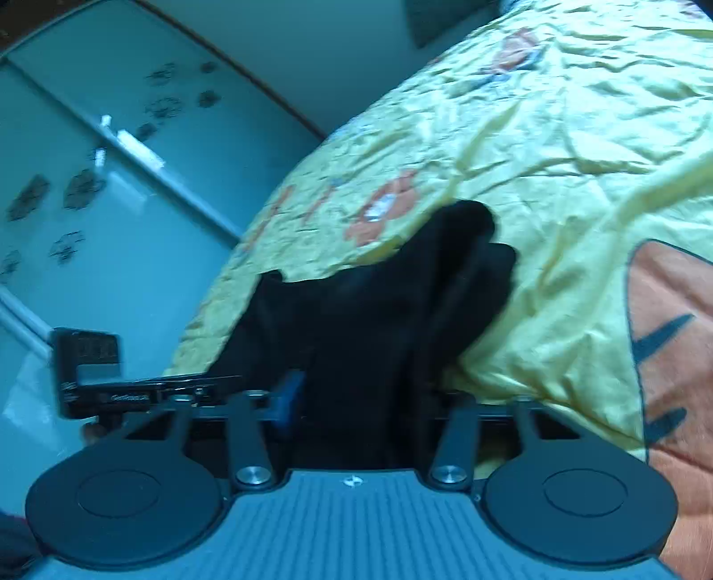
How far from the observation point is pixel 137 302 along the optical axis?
965 millimetres

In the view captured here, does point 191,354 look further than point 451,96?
Yes

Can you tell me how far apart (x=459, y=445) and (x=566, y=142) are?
18.4 centimetres

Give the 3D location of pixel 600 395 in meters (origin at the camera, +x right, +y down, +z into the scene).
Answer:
(0.078, 0.031, 0.081)

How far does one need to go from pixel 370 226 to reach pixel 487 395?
20.5 centimetres

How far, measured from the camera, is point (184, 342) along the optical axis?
647mm

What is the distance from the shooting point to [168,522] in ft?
0.128

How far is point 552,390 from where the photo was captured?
0.097 m

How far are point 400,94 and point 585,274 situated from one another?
0.590 meters

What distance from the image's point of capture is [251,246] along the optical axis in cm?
66.3

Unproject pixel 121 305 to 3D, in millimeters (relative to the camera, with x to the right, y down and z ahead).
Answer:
(-776, 24, 926)

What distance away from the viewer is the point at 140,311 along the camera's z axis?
968 millimetres

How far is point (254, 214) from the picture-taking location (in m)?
1.303

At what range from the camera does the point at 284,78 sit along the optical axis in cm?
139.8

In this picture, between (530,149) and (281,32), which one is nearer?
(530,149)

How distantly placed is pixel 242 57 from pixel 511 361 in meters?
1.860

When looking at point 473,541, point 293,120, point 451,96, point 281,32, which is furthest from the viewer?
point 293,120

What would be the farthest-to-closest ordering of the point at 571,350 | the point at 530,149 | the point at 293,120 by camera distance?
1. the point at 293,120
2. the point at 530,149
3. the point at 571,350

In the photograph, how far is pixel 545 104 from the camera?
0.187 meters

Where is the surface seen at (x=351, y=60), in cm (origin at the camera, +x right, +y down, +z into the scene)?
(-0.5, -107.9, 123.1)

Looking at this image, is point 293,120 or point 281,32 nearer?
point 281,32

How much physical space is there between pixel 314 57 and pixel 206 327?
1373mm

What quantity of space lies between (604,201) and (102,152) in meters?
1.435
